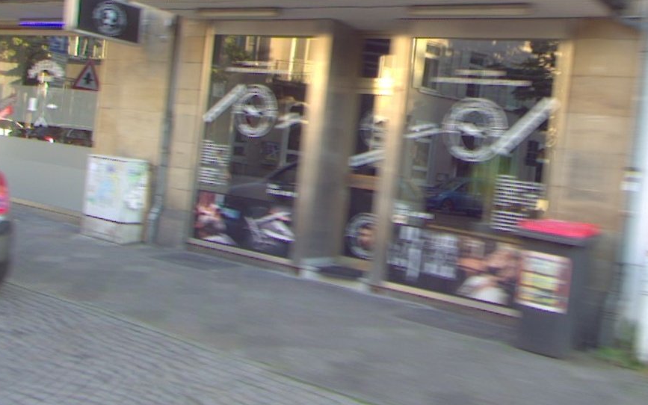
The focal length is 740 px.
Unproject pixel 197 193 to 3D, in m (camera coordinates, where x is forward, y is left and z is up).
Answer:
(9.51, 1.56, 0.10)

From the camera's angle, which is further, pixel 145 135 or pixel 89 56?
pixel 89 56

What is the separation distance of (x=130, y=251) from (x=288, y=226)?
2.14 metres

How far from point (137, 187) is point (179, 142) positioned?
0.76 meters

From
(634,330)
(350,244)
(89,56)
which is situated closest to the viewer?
(634,330)

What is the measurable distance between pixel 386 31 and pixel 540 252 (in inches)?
139

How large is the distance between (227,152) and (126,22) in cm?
199

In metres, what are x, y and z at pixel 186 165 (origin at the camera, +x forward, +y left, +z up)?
(9.61, 1.71, 0.45)

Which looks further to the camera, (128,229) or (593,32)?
(128,229)

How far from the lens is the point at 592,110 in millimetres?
6382

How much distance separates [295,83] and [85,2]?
420 cm

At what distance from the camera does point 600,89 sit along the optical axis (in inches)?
249

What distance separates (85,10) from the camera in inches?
361

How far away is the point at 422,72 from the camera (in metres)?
7.74

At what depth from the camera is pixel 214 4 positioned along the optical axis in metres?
8.30

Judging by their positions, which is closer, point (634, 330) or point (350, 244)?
point (634, 330)

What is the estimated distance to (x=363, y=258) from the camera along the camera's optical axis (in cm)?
852

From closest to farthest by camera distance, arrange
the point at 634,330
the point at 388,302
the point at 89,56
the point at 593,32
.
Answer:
the point at 634,330, the point at 593,32, the point at 388,302, the point at 89,56

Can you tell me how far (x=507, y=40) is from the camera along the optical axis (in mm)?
6953

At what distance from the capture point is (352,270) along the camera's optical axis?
8.43 m

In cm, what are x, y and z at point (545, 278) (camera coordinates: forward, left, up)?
(581, -180, -59)

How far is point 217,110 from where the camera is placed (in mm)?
9334

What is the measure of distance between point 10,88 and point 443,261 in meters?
8.48
